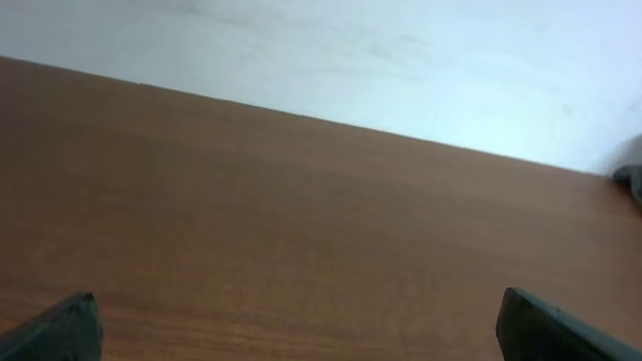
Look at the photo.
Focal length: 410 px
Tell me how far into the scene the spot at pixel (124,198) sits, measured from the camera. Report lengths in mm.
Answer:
Around 374 mm.
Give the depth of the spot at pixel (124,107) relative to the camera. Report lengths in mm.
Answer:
Around 524 mm.
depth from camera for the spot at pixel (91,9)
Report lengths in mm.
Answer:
Around 544 mm.
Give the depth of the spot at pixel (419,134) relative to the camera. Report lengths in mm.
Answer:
Around 652 mm.
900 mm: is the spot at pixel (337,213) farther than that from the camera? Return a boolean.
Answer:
False
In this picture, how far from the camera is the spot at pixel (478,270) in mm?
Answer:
Around 408 mm.
